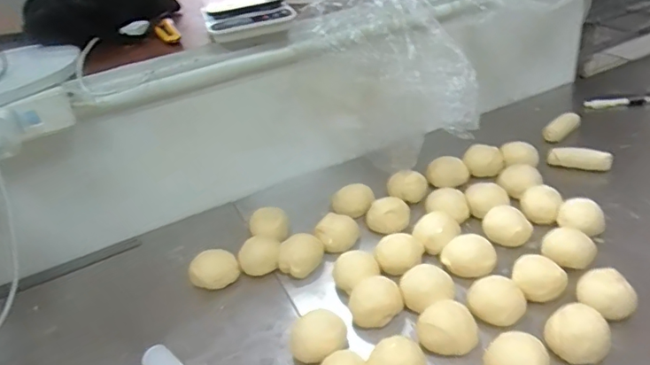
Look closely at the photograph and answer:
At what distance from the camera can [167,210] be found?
87.5cm

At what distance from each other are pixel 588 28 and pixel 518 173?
2.751 ft

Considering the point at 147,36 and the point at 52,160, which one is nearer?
the point at 52,160

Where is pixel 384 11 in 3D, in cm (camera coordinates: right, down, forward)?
(10.1, -28.8, 86.5)

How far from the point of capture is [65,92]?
0.709 meters

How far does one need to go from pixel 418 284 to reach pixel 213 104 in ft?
1.388

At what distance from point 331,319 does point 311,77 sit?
0.422 m

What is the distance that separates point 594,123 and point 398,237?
51.9cm

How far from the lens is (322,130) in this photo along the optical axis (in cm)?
92.2

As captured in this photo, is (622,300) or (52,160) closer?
(622,300)

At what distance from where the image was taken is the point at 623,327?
0.590m

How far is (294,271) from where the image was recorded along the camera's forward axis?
2.397 feet

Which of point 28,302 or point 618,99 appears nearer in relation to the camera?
point 28,302

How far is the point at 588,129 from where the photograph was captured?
3.138 ft

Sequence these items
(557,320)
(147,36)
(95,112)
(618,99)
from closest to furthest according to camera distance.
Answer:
(557,320)
(95,112)
(147,36)
(618,99)

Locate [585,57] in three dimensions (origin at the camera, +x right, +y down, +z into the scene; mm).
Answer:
(727, -349, 1410)

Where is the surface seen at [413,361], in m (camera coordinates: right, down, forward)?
(0.093, 0.188, 0.551)

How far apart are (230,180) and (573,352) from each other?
0.582m

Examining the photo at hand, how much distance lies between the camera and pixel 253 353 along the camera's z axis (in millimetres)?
634

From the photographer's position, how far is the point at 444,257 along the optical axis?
70.3 centimetres

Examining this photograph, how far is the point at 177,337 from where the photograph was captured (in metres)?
0.676

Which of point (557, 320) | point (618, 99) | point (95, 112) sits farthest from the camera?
point (618, 99)

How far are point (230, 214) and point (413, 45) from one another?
0.414 m
